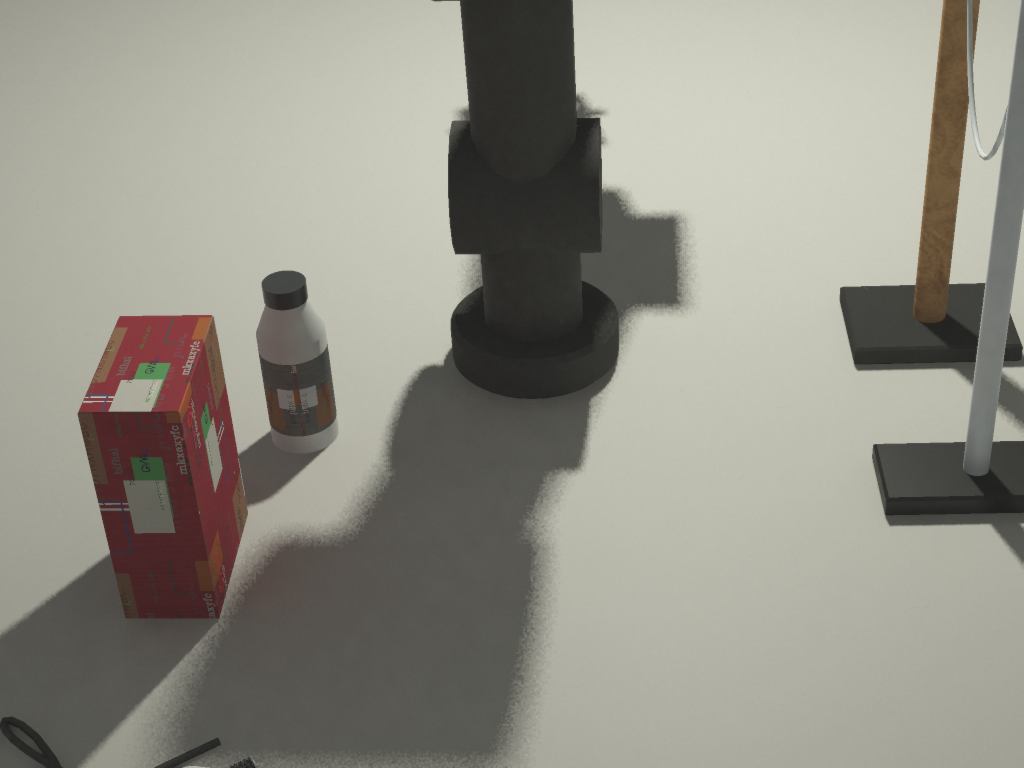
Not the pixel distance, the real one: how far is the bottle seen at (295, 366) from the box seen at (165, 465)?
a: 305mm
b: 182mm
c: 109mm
b
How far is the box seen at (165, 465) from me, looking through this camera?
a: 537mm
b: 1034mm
b
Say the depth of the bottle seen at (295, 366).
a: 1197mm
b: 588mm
a
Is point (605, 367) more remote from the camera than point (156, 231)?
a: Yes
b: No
b
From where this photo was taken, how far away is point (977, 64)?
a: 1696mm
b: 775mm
a
